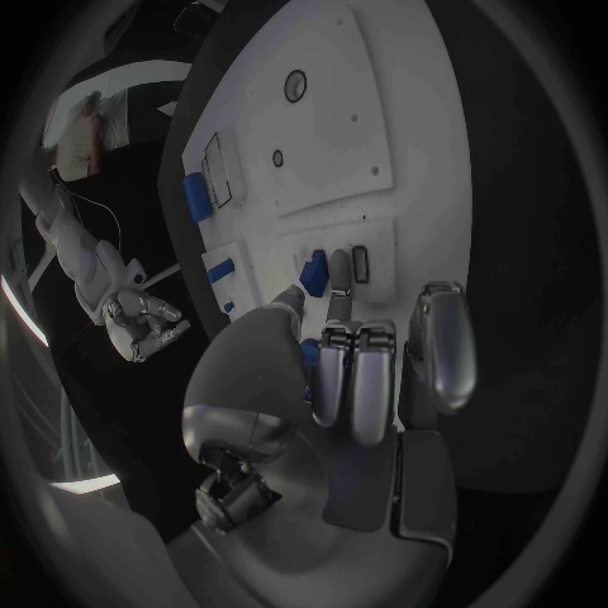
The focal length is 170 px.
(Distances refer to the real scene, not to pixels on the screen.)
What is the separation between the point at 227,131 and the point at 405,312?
0.775ft

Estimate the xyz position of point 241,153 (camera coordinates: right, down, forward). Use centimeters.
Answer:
(-7.4, -13.6, 15.8)

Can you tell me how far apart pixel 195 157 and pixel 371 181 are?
28.4cm

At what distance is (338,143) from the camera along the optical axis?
96mm

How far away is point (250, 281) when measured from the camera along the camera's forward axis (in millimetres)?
227

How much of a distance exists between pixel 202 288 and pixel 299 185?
0.442 metres

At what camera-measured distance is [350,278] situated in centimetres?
12.6

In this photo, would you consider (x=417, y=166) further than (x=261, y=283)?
No

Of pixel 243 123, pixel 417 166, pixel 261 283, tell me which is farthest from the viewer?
pixel 261 283

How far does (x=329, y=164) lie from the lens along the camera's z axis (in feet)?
0.346

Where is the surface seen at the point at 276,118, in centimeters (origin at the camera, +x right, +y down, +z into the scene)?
(-2.5, -12.5, 11.1)

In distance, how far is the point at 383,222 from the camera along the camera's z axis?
10.2cm

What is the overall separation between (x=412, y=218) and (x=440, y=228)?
0.019m

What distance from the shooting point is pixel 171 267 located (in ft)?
3.273

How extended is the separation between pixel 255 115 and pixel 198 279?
428 millimetres

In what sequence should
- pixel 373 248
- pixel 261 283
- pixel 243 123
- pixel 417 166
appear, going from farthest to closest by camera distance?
pixel 261 283
pixel 243 123
pixel 373 248
pixel 417 166

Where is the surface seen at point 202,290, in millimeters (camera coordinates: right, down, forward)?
(-309, -33, 454)

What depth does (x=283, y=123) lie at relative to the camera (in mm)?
110

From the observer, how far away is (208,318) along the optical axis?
518 millimetres

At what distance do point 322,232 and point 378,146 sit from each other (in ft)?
0.218

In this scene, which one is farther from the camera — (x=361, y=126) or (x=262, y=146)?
(x=262, y=146)

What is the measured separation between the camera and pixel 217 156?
0.507 ft

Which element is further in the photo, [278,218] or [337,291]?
[278,218]
